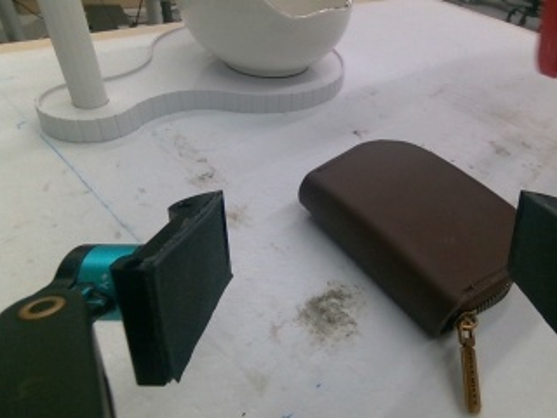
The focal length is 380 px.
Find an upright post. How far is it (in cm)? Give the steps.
Location: (72, 47)
Endpoints: (58, 57), (92, 45)
Apparent span = √((92 - 58)² + (57 - 45)²) = 36 px
True span ≈ 2.0 cm
Distance = focal length × true span / apparent span = 380 × 2.0 / 36 = 21.1 cm
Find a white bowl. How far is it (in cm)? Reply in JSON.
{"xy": [272, 33], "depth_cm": 26.2}
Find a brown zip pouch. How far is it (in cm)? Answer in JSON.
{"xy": [411, 235], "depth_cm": 17.5}
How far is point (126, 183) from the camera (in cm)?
21.0
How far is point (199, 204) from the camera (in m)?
0.094
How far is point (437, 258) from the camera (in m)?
0.167
